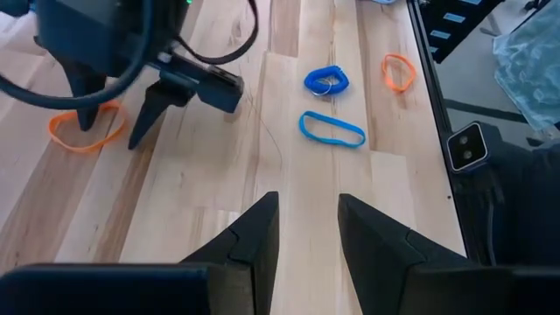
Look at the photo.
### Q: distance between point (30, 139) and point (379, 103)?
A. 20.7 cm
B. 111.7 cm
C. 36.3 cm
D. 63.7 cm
C

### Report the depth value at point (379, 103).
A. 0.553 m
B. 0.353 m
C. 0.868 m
B

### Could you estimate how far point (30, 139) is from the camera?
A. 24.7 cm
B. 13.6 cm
A

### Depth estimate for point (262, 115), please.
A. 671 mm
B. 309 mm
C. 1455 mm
B

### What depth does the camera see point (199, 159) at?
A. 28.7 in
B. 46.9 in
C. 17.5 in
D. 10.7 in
D

